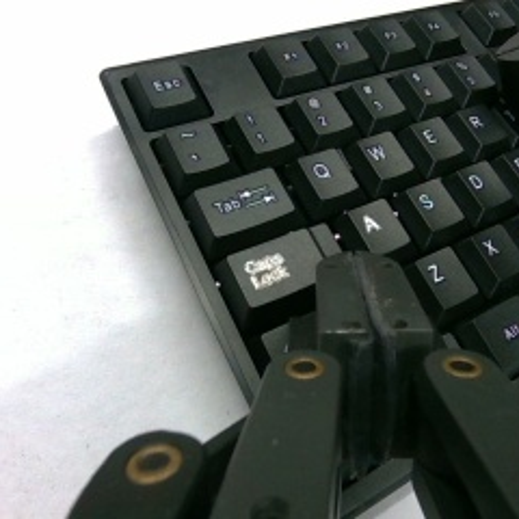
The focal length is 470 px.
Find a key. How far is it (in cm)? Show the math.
Position in the image: (241, 210)
Edge pixels: (193, 230), (286, 194)
Size in pixels = sqrt((286 - 193)^2 + (230 - 194)^2) = 100 px
Real size ≈ 2.5 cm
Depth = focal length * real size / size in pixels = 470 * 2.5 / 100 = 11.8 cm
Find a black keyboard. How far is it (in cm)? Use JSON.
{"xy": [329, 139], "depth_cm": 13.2}
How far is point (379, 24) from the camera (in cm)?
15.5
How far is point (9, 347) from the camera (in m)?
0.109
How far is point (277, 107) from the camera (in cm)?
13.6
